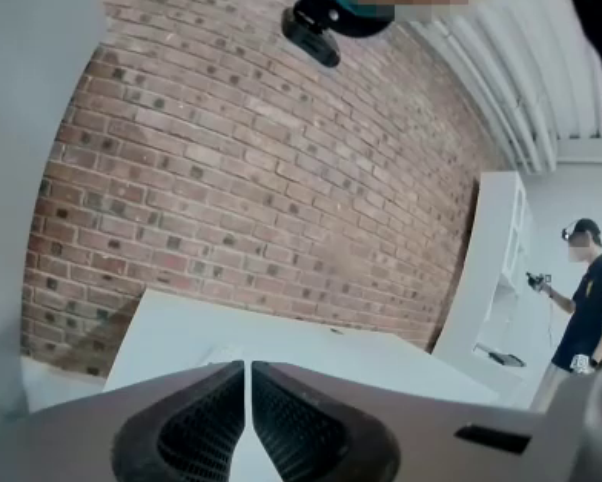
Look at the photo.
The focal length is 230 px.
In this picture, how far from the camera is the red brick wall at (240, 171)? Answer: Around 71.4 cm.
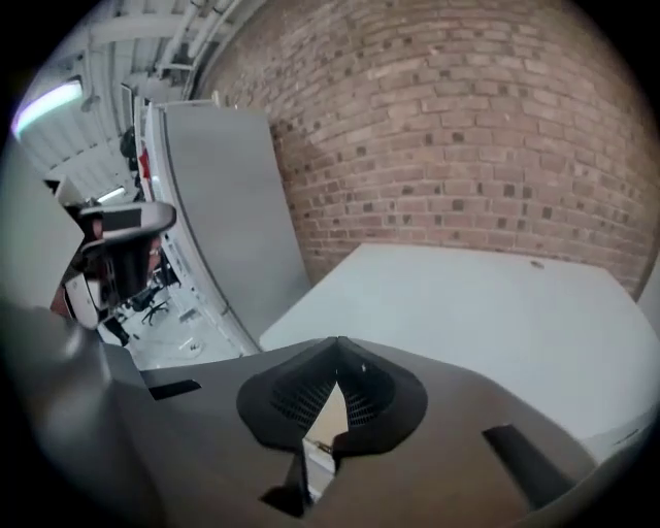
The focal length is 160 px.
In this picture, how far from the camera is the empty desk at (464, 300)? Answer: Around 30.2 cm.
